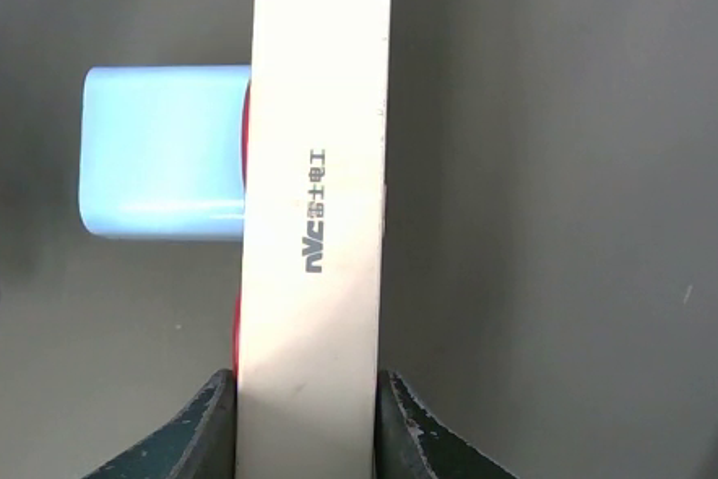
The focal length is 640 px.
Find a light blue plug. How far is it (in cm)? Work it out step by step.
Position in the image: (161, 168)
Edges: (159, 237), (166, 67)
Size in the image = √((166 - 159)² + (237 - 67)²) = 170 px
Real size ≈ 4.0 cm
Distance = focal length · real size / size in the image = 640 · 4.0 / 170 = 15.1 cm
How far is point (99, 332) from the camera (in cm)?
19.8
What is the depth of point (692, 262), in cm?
15.1
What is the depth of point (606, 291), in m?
0.156
